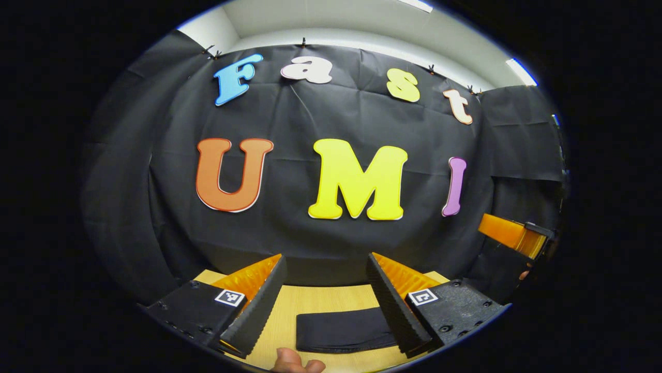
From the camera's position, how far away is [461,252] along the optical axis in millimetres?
715

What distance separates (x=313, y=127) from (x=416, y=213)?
1.839 feet

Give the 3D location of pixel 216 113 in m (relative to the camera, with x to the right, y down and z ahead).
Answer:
(-0.497, -0.376, 0.524)

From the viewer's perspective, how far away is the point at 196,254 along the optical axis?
18.70 inches

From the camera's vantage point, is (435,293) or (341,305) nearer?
(435,293)

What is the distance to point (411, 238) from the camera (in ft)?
2.000

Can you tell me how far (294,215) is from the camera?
0.535 metres

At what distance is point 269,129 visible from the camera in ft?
1.826

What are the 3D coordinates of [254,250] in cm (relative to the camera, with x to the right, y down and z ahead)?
(-27.4, 25.2, 51.9)

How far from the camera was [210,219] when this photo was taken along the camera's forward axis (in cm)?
48.2

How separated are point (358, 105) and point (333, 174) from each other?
0.365 m

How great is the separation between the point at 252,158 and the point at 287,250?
1.262ft

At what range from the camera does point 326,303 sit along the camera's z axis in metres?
0.520

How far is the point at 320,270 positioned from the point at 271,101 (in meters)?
0.791

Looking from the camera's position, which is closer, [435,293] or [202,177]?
[435,293]

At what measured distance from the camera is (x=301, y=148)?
0.560 metres

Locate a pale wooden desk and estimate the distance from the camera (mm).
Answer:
(326, 300), 536 mm
